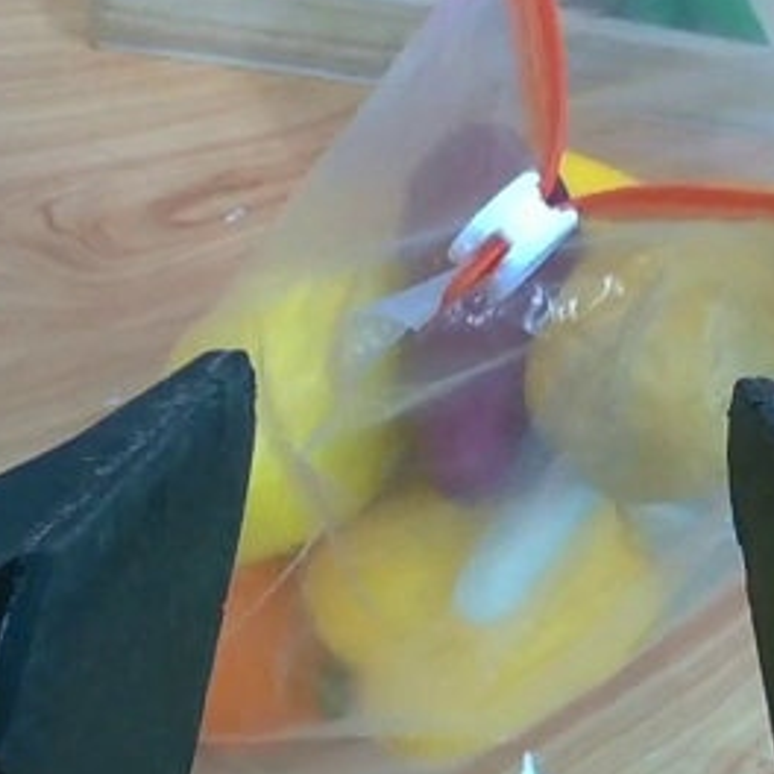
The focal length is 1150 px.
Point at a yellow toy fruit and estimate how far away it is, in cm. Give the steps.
Position in the image: (681, 312)
Edges: (568, 458), (772, 227)
Apparent span = √((772 - 568)² + (458 - 227)²) = 308 px
Actual span ≈ 6.2 cm
Distance = focal length × actual span / apparent span = 1150 × 6.2 / 308 = 23.1 cm
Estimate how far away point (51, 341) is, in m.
0.384
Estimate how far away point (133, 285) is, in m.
0.412
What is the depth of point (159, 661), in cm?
11.2
